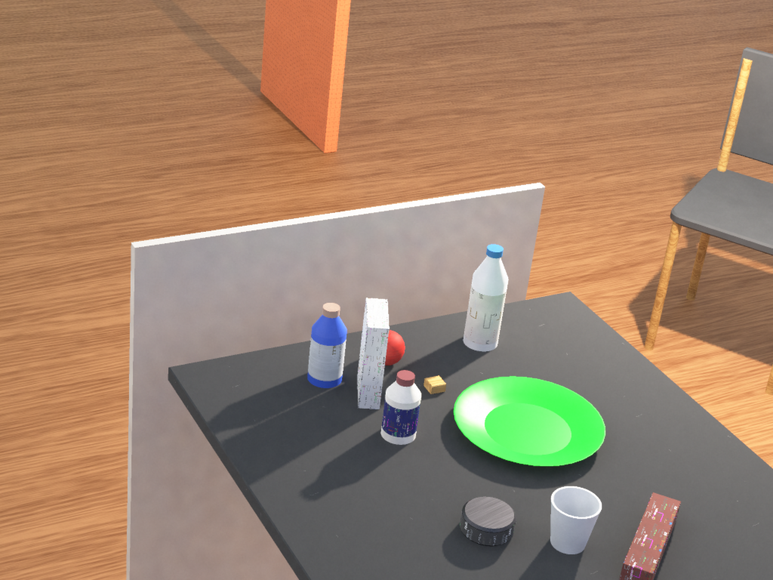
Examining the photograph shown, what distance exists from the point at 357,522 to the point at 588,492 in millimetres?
360

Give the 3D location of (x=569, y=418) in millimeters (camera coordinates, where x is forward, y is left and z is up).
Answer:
(2521, -321, -224)

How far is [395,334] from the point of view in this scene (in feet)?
8.534

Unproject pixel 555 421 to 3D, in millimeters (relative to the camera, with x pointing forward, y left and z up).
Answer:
(2512, -296, -230)

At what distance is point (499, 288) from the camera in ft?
8.629

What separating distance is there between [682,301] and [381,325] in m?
2.406

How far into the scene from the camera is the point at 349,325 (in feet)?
9.533

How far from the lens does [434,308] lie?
2993 mm

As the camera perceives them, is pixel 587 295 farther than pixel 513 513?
Yes

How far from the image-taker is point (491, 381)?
2.570m

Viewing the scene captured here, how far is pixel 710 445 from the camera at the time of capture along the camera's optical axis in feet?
8.221

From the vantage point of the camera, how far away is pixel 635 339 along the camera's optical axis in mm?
4392

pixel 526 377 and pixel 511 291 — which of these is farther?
pixel 511 291

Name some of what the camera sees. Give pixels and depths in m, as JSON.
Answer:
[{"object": "box", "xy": [651, 538], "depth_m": 2.208}]

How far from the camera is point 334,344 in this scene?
2494 millimetres

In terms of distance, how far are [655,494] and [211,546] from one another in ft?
3.606

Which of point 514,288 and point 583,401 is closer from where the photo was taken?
point 583,401

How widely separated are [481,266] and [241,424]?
21.27 inches
